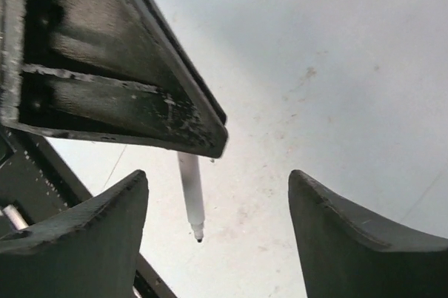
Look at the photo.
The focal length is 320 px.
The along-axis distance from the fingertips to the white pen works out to 0.7 centimeters.
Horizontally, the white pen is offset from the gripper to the left.
